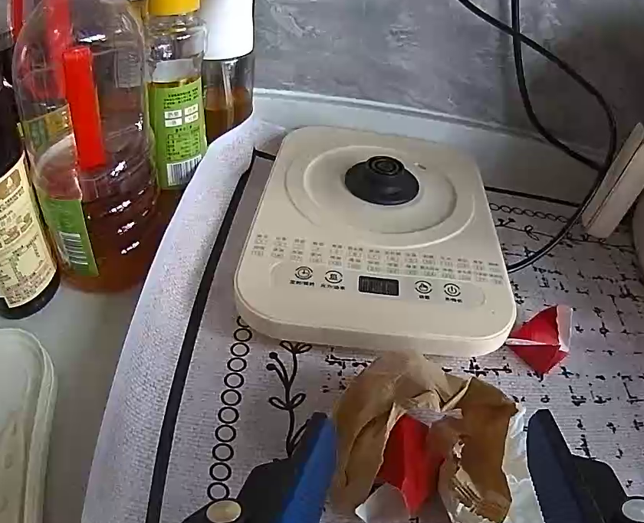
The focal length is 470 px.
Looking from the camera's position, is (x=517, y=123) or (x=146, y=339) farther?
(x=517, y=123)

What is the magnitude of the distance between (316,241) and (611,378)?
217mm

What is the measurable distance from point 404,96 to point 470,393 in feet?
0.958

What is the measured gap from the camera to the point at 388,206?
334 millimetres

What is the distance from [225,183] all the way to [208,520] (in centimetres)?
31.3

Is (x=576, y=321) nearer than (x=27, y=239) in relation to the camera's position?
No

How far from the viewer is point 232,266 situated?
317 millimetres

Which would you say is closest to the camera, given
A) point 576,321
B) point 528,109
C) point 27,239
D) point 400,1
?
point 27,239

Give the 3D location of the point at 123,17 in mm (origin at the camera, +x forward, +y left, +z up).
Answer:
(211, 111, 128)

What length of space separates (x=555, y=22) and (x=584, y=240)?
7.91 inches

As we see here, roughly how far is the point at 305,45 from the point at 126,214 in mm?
215

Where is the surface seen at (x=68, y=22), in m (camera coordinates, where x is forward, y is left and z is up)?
(0.191, 0.134, 0.119)

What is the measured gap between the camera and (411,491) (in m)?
0.189

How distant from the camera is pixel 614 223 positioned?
1.093 ft

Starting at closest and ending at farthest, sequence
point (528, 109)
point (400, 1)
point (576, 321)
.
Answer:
point (576, 321)
point (400, 1)
point (528, 109)

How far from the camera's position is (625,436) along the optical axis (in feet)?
0.760

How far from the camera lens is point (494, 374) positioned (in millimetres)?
266

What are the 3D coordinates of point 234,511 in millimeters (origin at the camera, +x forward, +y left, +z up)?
(75, 18, -43)

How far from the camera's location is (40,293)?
10.75 inches

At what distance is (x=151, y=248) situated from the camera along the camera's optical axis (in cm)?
29.9

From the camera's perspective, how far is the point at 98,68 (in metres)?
0.208

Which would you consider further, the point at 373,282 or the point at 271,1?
the point at 271,1

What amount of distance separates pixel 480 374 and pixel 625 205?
0.637ft
